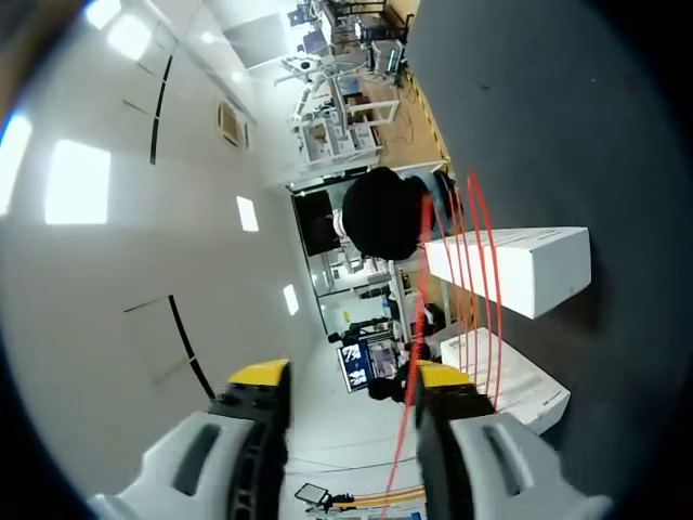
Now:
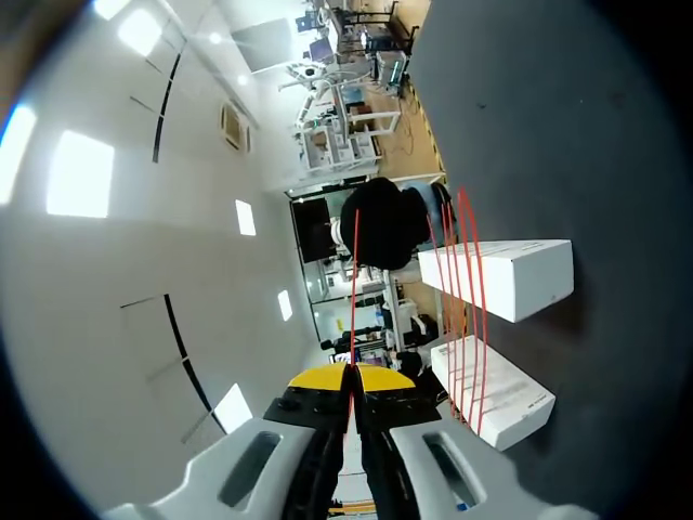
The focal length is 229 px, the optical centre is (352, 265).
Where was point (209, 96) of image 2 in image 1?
[204, 95]
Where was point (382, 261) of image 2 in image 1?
[387, 251]
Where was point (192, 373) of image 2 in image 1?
[199, 372]
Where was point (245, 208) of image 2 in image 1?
[246, 204]
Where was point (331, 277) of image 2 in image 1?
[337, 270]
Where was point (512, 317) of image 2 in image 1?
[531, 313]
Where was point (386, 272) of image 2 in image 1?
[391, 262]
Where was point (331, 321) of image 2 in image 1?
[338, 313]
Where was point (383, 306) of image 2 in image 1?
[390, 296]
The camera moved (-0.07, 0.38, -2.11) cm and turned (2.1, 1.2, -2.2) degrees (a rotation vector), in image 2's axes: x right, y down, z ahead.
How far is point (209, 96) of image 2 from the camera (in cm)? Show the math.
Match in image 1: (204, 95)
Lens distortion: too large to triangulate
Depth ≈ 224.4 cm
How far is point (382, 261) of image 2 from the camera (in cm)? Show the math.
Match in image 1: (387, 251)
Lens distortion: small
With the camera's turn undone = (387, 251) rotated by (-2.1, -1.2, 2.2) degrees = (382, 261)
Parallax in x = 382 - 382 = 0 px, too small to triangulate
Depth ≈ 146.1 cm
